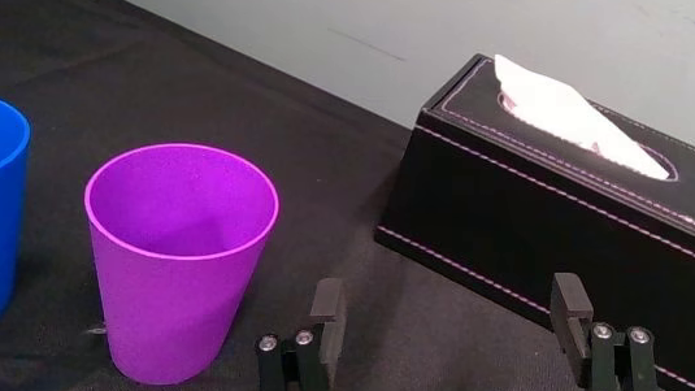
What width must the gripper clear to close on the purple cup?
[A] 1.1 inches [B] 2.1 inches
[B] 2.1 inches
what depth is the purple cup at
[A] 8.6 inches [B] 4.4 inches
[A] 8.6 inches
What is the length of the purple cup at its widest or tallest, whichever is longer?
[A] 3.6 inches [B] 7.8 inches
[A] 3.6 inches
